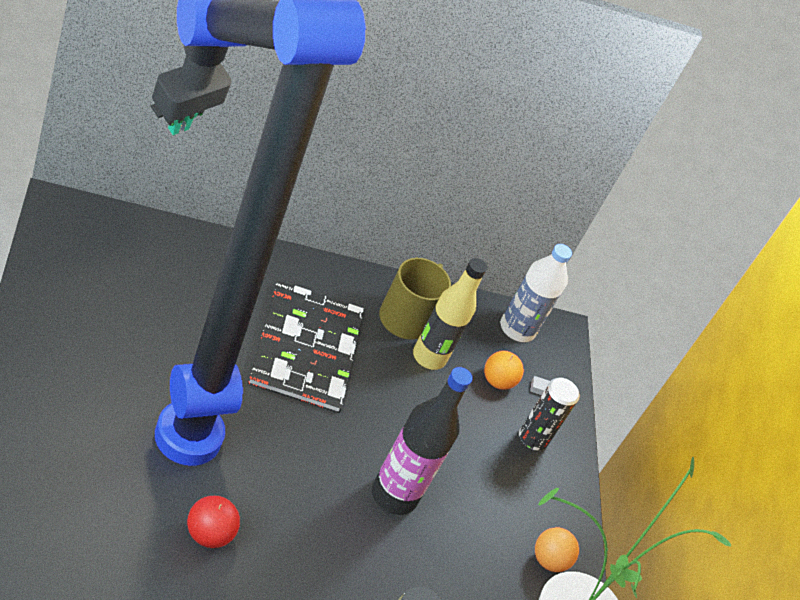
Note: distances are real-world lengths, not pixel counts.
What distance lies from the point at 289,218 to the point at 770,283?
2.960 feet

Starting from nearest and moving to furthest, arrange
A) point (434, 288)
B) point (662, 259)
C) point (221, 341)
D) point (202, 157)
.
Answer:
point (221, 341), point (434, 288), point (202, 157), point (662, 259)

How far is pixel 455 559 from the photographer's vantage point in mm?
2276

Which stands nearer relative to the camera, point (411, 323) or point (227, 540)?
point (227, 540)

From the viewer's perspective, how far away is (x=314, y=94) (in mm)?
1778

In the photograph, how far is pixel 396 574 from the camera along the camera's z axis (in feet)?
7.300

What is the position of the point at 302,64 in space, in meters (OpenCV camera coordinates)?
(-0.112, -0.272, 1.745)

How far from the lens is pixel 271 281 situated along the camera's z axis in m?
2.524

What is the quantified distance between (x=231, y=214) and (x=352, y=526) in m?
0.823

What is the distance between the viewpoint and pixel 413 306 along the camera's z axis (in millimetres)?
2477

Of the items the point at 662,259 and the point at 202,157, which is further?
the point at 662,259

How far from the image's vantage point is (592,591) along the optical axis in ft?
7.124

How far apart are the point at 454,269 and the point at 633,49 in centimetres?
61.5

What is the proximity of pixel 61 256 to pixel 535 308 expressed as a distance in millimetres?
785

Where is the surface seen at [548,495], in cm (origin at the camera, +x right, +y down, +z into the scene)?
(19.1, 25.2, 194.9)

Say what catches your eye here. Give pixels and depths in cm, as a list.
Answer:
- book [307,346]: 244.0 cm
- ball [556,549]: 227.3 cm

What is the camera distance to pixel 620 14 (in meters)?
2.493

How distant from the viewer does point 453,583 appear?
224.7 cm
